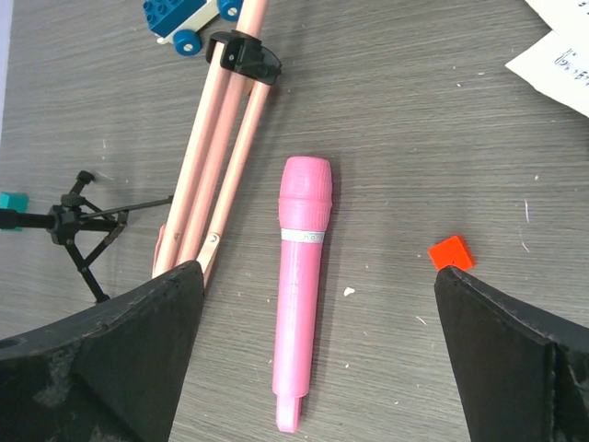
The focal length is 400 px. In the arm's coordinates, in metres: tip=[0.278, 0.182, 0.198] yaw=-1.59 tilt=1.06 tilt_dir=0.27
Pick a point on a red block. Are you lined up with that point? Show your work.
Red block: at (450, 251)
Spot straight below the gripper: (425, 273)
Offset right in the image ≈ 0.024 m
Offset up in the image ≈ 0.015 m
Image right, in the arm's axes = (cos(yaw), sin(yaw)) = (cos(-1.59), sin(-1.59)) = (-0.019, -1.000)
Image up, in the arm's axes = (-sin(yaw), cos(yaw)) = (1.000, -0.019)
Move = offset right × image right + offset up × image up = 0.024 × (-0.019, -1.000) + 0.015 × (1.000, -0.019) = (0.015, -0.024) m
New position = tip + move = (0.278, 0.182) + (0.015, -0.024) = (0.293, 0.158) m
Length of the move = √(0.015² + (-0.024)²) = 0.028 m
Lined up (within 0.02 m)? 0.028 ≥ 0.02, so no
